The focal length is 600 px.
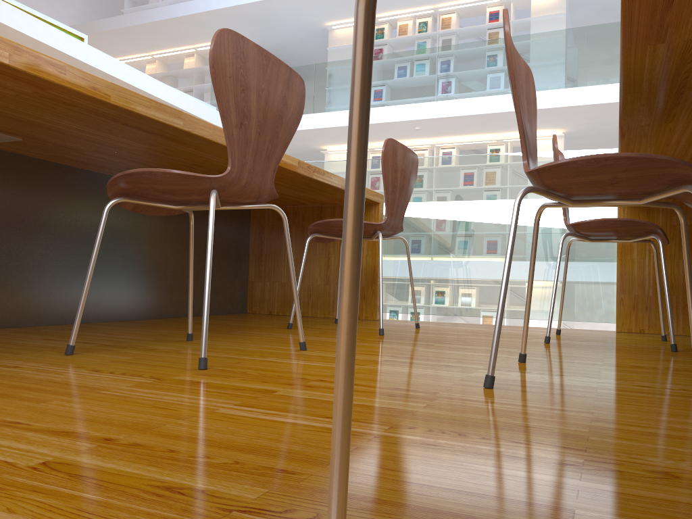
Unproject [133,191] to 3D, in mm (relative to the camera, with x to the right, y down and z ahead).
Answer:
(-484, -155, 1364)

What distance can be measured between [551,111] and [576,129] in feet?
3.31

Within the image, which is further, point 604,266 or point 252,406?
point 604,266

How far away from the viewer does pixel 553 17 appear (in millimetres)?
8370

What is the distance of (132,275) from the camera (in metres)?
2.38

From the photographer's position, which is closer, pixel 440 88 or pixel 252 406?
pixel 252 406

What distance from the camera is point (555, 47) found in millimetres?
7281

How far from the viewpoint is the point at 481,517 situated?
459 millimetres

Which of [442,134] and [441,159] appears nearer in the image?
[441,159]

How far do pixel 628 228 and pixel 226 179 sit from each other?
4.28 ft

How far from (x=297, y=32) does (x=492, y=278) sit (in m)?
8.40

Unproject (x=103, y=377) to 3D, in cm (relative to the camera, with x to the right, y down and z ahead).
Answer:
(-42, 20, 104)

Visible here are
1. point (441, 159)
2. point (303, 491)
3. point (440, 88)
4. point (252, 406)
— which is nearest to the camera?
point (303, 491)

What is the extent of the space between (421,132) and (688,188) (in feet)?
25.2

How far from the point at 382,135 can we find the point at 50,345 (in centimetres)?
765

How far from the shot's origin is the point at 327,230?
7.32 ft

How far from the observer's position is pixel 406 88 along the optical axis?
8052 millimetres

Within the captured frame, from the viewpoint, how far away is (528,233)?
8.99 ft

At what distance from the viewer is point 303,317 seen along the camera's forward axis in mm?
2938

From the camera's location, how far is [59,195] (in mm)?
2065

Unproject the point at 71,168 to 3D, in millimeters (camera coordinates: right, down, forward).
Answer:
(-965, -320, 2110)

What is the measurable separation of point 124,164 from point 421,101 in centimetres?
641

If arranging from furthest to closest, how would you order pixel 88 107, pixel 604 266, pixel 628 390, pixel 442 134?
pixel 442 134 > pixel 604 266 > pixel 88 107 > pixel 628 390
